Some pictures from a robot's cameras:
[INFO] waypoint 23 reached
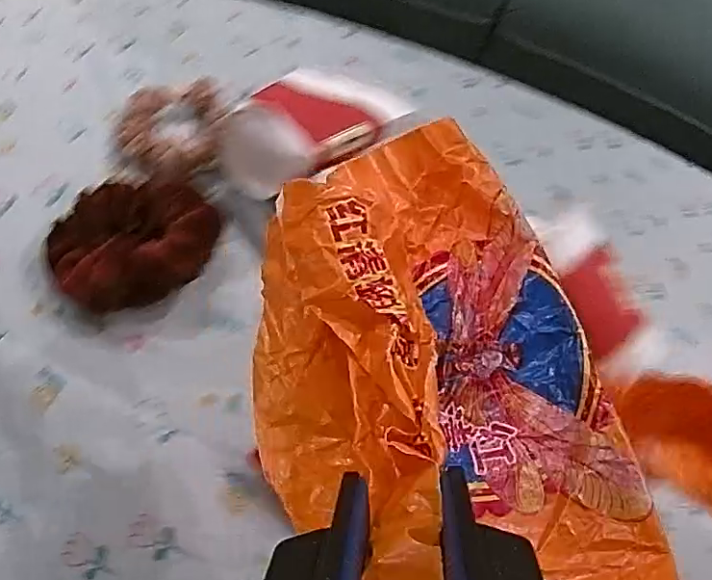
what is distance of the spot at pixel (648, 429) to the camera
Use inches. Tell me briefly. The depth is 7.3 inches.
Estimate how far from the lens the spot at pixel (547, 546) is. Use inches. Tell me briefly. About 4.8 inches from the camera.
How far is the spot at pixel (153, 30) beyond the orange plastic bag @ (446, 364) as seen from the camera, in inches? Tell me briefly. The spot at pixel (153, 30) sits 9.1 inches further back.
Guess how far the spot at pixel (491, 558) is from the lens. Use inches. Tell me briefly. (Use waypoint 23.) Looks like 3.5 inches.
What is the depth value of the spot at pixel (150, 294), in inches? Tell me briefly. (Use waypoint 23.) Approximately 10.4 inches.
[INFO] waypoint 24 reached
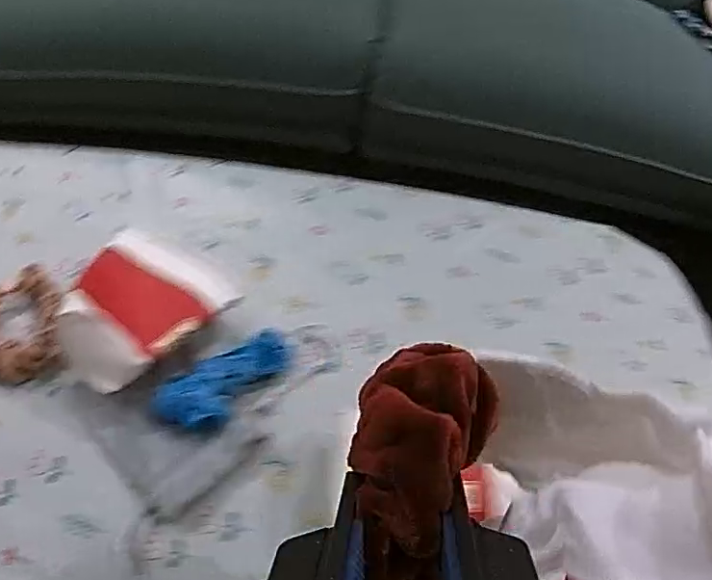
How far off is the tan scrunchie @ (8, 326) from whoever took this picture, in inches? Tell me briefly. Roughly 12.2 inches.
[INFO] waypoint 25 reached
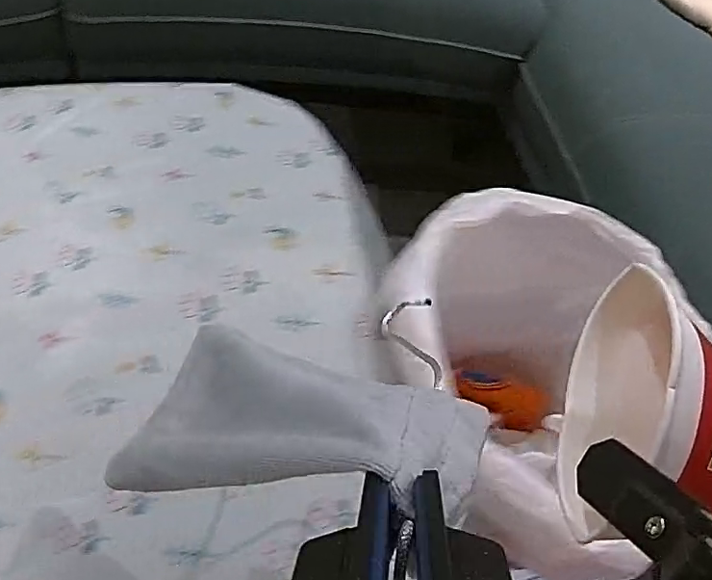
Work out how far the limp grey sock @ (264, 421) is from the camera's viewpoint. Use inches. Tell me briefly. 5.0 inches.
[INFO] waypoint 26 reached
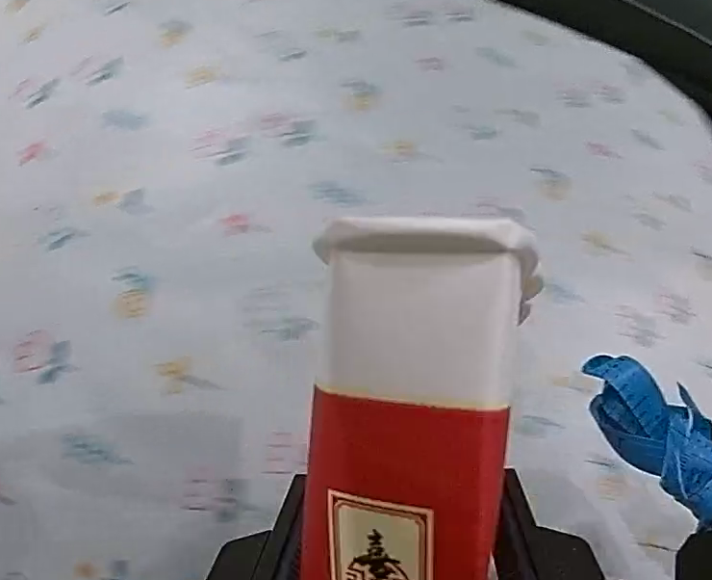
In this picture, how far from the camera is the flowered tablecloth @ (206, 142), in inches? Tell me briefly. I'd say 9.2 inches.
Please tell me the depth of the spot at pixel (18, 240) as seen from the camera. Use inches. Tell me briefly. 7.9 inches, roughly.
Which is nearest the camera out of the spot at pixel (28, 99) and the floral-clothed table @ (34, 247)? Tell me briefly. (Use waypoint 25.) The floral-clothed table @ (34, 247) is nearer the lens.
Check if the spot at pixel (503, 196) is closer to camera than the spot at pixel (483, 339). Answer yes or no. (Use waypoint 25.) yes
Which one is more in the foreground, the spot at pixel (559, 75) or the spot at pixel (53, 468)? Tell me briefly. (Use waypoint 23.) Closer: the spot at pixel (53, 468)
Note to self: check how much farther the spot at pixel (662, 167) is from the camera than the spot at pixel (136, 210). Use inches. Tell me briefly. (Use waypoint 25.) 12.1 inches more distance.
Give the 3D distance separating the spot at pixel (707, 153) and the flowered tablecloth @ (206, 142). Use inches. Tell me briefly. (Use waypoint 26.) It comes to 11.3 inches.
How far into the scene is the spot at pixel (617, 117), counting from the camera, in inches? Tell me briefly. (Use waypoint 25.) Depth: 27.3 inches.
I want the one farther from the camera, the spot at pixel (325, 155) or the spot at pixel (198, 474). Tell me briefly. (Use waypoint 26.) Looks like the spot at pixel (325, 155).
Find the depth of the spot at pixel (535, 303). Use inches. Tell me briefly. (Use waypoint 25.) It's 18.2 inches away.
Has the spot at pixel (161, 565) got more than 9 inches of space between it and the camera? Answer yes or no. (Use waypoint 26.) no
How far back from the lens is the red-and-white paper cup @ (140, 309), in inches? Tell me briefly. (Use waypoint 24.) Close to 11.2 inches.
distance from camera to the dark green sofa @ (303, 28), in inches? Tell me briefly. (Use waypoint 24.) Maybe 28.2 inches.
